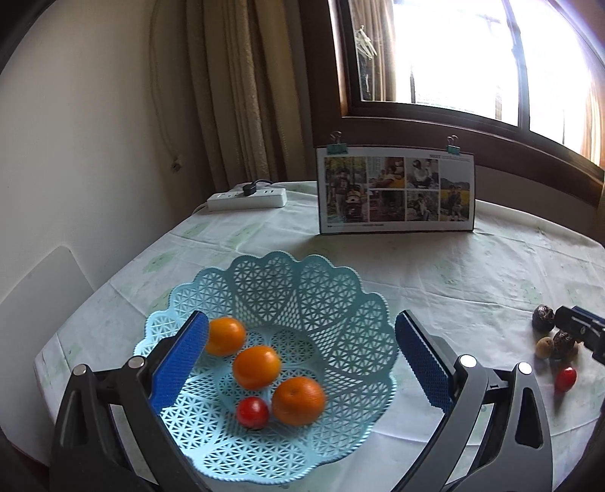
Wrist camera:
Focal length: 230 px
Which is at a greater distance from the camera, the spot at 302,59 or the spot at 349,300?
The spot at 302,59
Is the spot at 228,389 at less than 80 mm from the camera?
Nope
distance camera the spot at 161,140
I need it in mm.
Approx. 632 mm
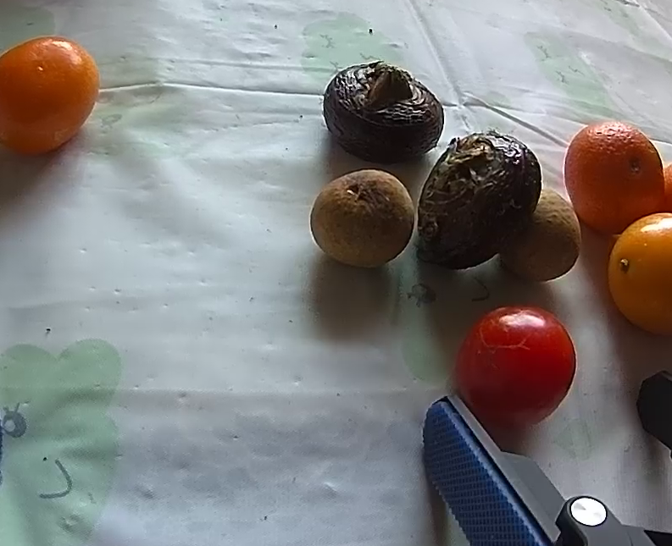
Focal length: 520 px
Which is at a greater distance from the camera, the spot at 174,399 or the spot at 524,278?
The spot at 524,278
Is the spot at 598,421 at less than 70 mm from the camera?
Nope
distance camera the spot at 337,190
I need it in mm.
Approx. 133 mm
